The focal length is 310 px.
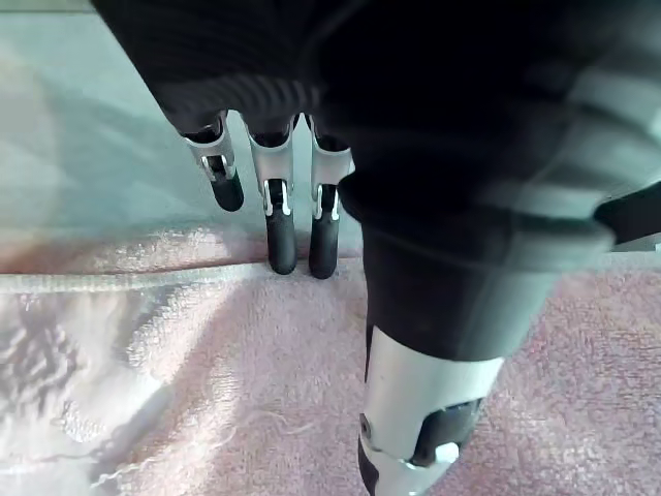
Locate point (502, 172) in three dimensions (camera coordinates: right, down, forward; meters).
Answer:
(0.023, -0.012, 0.044)

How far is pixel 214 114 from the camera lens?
10.5 centimetres

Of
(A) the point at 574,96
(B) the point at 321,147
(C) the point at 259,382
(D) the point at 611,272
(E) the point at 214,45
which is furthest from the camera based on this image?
(D) the point at 611,272

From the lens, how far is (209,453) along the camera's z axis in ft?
0.43

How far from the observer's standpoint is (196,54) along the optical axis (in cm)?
6.3

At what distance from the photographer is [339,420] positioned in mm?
147

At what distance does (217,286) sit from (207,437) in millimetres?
66

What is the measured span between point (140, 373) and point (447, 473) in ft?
0.49

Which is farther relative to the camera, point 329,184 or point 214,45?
point 329,184

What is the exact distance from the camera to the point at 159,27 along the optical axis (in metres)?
0.06

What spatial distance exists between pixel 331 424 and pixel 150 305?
102mm

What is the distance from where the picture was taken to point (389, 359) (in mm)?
68

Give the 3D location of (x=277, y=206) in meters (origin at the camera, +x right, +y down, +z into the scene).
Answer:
(-0.027, -0.022, 0.135)

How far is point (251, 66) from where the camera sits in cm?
6.3

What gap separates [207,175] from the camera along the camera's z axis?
0.15m

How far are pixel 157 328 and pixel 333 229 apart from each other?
9.3 cm

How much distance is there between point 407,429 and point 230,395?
0.10m

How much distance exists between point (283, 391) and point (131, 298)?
0.08 m

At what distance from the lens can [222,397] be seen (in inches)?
5.49

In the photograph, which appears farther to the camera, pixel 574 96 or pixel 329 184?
pixel 329 184

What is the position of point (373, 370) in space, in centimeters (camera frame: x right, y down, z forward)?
(0.8, 2.8, 7.5)

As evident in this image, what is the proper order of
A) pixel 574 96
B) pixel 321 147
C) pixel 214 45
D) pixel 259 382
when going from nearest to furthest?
pixel 574 96
pixel 214 45
pixel 321 147
pixel 259 382

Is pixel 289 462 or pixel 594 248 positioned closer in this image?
pixel 594 248
